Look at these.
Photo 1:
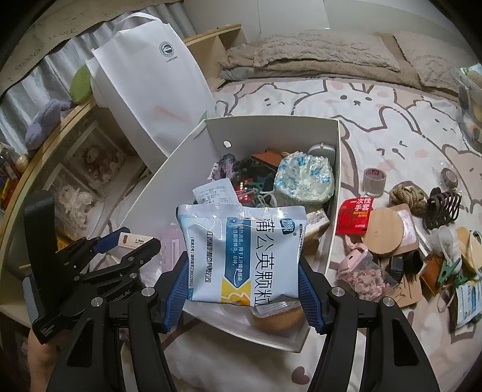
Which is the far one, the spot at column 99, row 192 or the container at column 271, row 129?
spot at column 99, row 192

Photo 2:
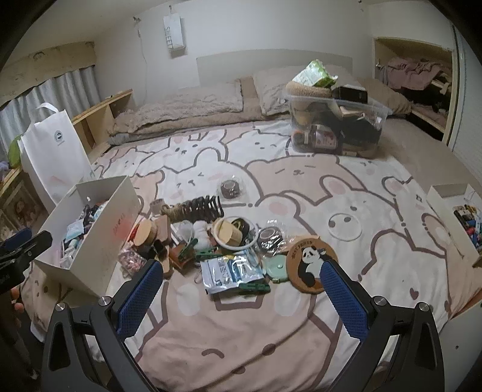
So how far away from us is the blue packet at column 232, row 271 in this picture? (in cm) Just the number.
29.4

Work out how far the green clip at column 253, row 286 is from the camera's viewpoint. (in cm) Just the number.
27.7

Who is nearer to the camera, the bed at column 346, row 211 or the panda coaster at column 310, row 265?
panda coaster

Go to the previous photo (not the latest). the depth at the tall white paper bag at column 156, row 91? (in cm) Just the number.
30.2

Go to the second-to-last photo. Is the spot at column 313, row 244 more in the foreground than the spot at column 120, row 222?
yes

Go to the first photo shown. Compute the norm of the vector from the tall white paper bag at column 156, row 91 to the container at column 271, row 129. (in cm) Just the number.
25.2

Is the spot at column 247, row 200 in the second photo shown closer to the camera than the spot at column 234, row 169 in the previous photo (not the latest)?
no

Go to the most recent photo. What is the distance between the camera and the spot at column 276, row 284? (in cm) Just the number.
28.8

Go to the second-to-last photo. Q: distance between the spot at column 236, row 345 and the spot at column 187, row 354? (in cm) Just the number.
7.7

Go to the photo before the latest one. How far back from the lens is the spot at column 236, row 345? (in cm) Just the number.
19.6

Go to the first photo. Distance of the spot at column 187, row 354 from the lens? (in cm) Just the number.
19.7

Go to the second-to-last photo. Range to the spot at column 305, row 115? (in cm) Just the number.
44.8

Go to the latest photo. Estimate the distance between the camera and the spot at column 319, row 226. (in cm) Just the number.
36.6

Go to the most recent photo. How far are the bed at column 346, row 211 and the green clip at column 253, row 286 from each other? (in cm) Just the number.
27.4

